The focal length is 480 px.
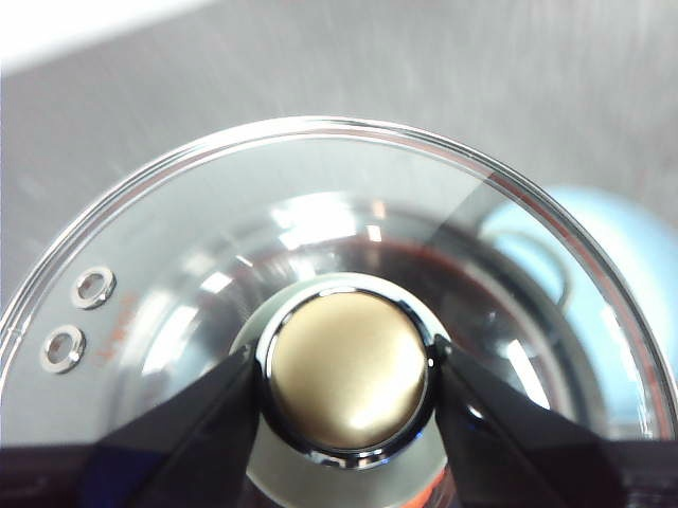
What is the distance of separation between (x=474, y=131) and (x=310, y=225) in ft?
1.225

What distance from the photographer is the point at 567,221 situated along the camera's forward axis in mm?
194

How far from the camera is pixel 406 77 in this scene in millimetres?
587

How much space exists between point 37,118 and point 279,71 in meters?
0.275

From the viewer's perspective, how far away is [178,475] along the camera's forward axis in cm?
7.7

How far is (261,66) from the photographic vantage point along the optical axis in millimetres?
594

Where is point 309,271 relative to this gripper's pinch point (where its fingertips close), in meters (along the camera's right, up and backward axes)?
(-0.018, 0.022, -0.091)

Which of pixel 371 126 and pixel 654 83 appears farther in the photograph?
pixel 654 83

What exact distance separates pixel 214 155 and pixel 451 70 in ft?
1.533

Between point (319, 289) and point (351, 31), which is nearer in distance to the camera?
point (319, 289)

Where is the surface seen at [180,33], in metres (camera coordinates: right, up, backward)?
(-0.216, 0.288, -0.627)

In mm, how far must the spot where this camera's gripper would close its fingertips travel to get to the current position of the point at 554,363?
101

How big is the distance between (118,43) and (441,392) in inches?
25.89

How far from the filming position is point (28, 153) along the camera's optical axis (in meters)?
0.506

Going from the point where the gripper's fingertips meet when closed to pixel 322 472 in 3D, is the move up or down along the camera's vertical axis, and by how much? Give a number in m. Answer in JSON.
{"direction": "down", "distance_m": 0.023}

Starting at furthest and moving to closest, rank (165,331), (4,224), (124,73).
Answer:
1. (124,73)
2. (4,224)
3. (165,331)

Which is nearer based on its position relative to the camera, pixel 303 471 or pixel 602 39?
pixel 303 471

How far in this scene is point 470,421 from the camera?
0.096 metres

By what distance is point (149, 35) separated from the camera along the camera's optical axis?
622mm

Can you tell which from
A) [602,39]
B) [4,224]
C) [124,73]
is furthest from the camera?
[602,39]

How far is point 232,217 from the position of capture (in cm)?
22.0

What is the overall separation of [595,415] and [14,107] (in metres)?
0.634

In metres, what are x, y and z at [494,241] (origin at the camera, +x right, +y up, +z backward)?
(0.062, 0.006, -0.203)

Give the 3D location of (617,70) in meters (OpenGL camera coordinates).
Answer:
(0.335, 0.230, -0.600)

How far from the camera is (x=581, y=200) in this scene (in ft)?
1.586

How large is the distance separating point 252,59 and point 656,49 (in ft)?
1.708

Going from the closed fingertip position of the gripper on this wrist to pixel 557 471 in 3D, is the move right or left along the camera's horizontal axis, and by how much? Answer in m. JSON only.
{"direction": "right", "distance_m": 0.028}
